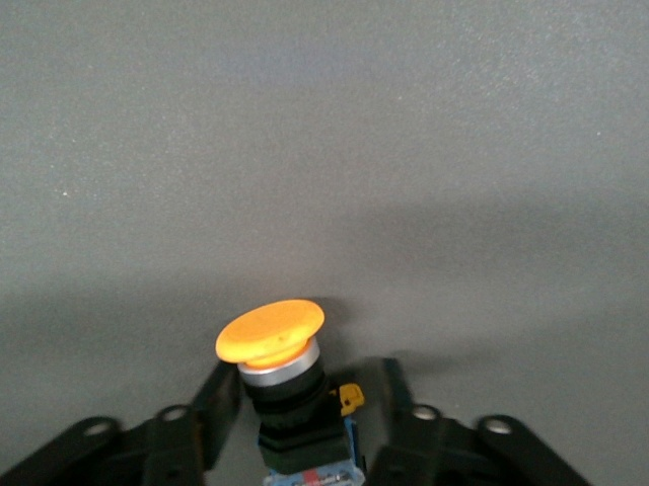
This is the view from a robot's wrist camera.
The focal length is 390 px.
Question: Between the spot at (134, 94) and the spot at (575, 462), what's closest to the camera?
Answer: The spot at (134, 94) is closest.

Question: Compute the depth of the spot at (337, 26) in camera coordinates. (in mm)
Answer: 144 mm or so.

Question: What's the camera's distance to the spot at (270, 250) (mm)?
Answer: Estimated at 155 mm.

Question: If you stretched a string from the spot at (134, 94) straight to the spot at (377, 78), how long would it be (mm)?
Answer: Roughly 91 mm in a straight line.

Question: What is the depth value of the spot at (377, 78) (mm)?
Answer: 146 mm from the camera.

